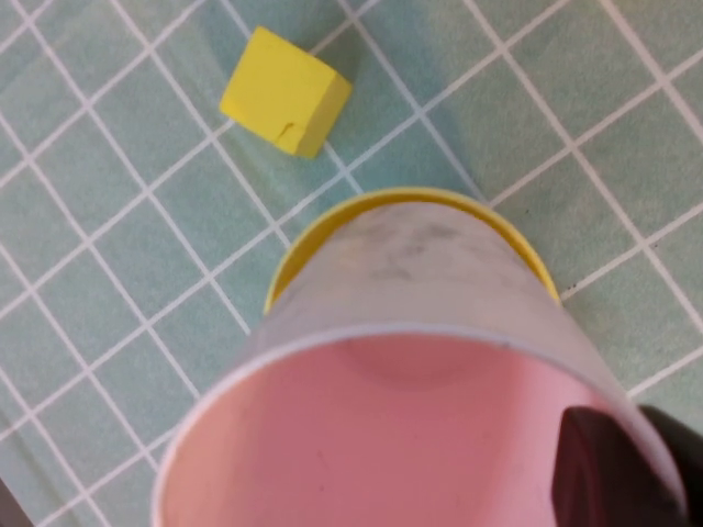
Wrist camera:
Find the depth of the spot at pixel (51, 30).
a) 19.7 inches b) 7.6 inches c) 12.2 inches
c) 12.2 inches
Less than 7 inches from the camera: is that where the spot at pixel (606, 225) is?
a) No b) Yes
a) No
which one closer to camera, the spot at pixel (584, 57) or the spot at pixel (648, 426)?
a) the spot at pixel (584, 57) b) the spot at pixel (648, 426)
b) the spot at pixel (648, 426)
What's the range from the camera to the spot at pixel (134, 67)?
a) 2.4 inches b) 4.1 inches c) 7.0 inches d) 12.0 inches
d) 12.0 inches
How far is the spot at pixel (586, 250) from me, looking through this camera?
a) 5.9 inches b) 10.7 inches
b) 10.7 inches
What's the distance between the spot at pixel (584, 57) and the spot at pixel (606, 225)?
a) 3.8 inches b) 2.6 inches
b) 2.6 inches
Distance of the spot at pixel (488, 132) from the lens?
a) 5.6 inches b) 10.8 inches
b) 10.8 inches
